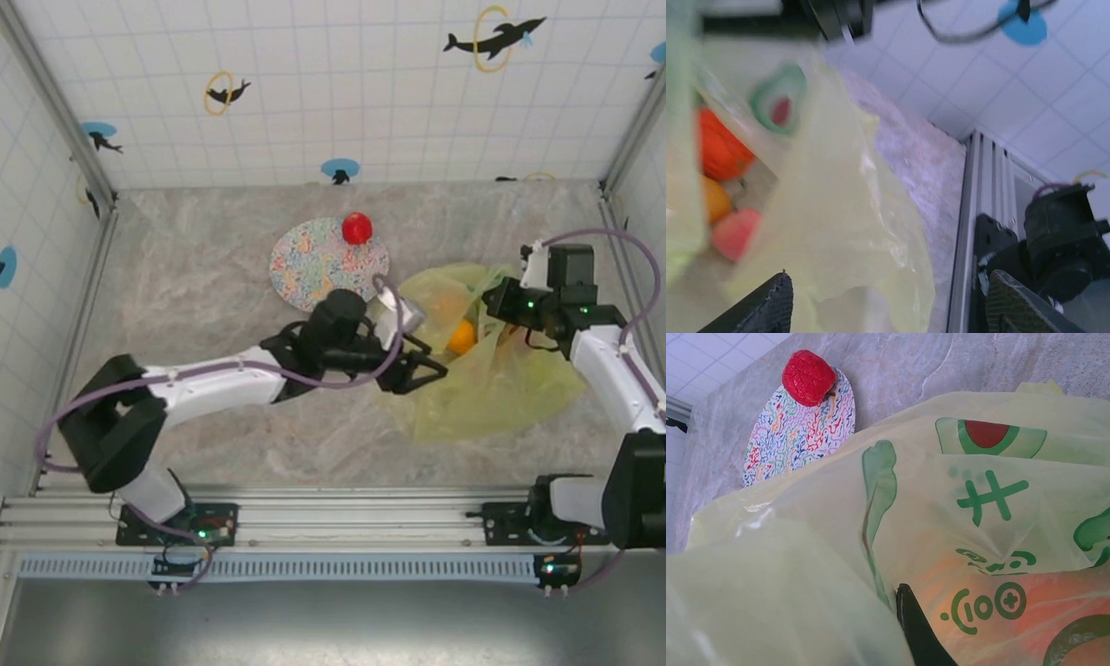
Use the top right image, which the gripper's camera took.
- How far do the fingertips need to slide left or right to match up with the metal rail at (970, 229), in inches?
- Approximately 4.4 inches right.
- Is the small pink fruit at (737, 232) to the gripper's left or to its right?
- Confirmed: left.
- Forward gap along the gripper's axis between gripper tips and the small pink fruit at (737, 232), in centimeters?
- I'd say 11.9 centimeters.
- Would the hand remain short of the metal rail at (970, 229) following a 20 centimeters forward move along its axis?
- yep
